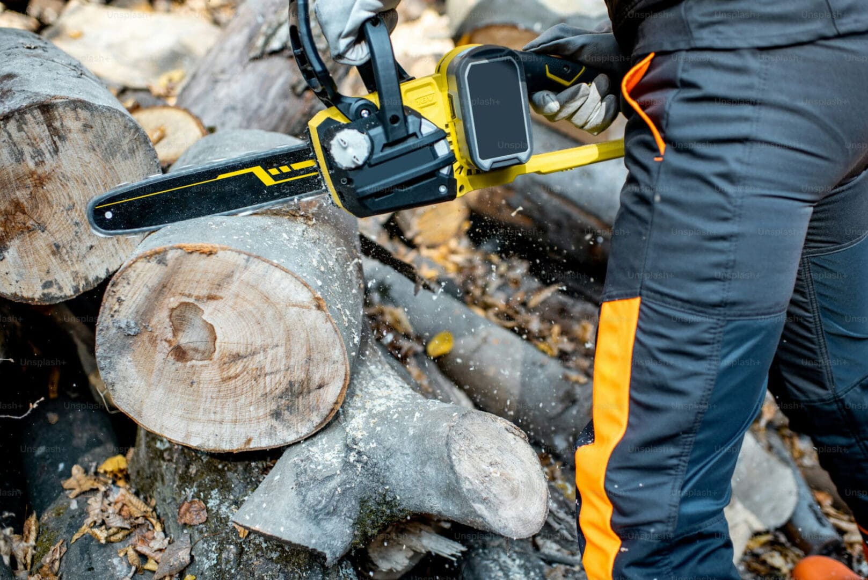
Query: Tell me if the yellow chainsaw housing located at [446, 120] is wider than 7.6 cm.
Result: Yes
Query: From the image, estimate how long the grey battery housing located at [490, 106] really is.
Result: 13.8 cm
Query: Quick check: the grey work glove located at [582, 95] wider than 30 cm?
Result: No
Query: Tell me the width of the grey battery housing located at [490, 106] in the real world.
Result: 8.3 cm
